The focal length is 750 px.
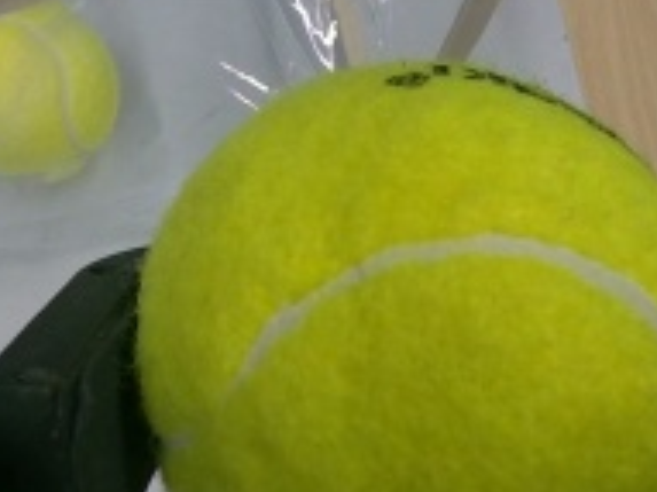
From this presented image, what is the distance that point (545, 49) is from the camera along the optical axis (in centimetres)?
37.9

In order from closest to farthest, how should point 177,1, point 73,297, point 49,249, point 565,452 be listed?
1. point 565,452
2. point 73,297
3. point 49,249
4. point 177,1

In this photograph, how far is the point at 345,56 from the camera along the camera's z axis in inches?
13.70

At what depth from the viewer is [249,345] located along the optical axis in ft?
0.219

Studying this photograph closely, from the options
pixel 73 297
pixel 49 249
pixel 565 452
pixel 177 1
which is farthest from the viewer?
pixel 177 1

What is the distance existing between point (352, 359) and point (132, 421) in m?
0.030

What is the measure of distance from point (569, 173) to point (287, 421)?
3.4cm

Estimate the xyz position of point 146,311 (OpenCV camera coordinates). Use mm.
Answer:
(-19, 7, 78)

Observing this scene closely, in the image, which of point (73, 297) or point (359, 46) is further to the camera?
point (359, 46)

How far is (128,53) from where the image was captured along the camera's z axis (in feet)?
1.060

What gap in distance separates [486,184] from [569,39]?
1.208 ft

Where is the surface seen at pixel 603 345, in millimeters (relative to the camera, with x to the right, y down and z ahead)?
(24, 9, 64)

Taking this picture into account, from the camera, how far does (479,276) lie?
0.063 m

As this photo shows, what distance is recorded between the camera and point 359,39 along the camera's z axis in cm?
34.9

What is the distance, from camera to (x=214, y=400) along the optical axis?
6.9cm

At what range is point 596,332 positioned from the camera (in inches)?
2.50

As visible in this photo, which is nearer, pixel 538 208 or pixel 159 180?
pixel 538 208

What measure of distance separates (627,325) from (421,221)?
20mm

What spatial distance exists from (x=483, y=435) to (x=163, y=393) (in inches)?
1.27

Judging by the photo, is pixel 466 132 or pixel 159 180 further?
pixel 159 180

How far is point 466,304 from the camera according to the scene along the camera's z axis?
63 mm

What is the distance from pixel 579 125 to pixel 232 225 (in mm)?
36

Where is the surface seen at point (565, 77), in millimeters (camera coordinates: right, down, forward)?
(122, -86, 380)
